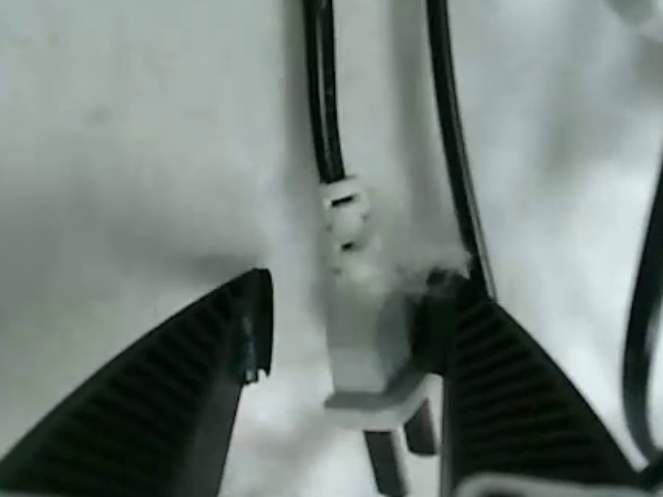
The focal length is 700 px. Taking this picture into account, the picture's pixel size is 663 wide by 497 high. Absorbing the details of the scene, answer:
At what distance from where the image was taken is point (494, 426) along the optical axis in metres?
0.09

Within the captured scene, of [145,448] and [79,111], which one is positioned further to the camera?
[79,111]

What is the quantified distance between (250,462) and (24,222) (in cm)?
6.2

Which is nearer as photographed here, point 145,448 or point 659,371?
point 145,448

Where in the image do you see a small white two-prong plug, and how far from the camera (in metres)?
[365,359], 0.117 metres

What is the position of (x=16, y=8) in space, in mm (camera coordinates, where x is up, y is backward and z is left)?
(38, -106, 49)

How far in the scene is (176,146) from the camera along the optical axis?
116mm

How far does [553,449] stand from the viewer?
0.09 metres

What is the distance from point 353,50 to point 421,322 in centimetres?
4.8

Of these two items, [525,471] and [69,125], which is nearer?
[525,471]

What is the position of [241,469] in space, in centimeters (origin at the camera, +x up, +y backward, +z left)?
(-4.2, -13.9, 1.7)

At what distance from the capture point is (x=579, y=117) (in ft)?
0.39

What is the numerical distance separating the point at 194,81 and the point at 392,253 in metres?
0.04

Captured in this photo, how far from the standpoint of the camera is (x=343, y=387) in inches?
4.72

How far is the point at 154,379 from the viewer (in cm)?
10.1

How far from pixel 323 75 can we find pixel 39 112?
0.154ft

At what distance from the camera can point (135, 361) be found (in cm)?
10.5

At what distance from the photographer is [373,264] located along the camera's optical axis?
11.8 centimetres
